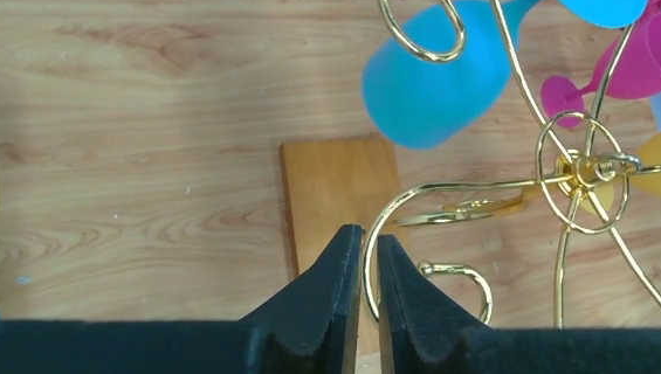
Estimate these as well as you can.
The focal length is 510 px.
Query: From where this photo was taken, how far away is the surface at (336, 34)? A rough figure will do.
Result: about 57 centimetres
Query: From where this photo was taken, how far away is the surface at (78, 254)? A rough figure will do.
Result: about 44 centimetres
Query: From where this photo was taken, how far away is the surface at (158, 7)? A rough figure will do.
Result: about 51 centimetres
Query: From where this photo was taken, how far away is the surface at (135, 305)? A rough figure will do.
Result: about 44 centimetres
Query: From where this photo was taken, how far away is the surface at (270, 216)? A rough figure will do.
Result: about 50 centimetres
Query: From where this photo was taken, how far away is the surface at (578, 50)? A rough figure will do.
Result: about 69 centimetres
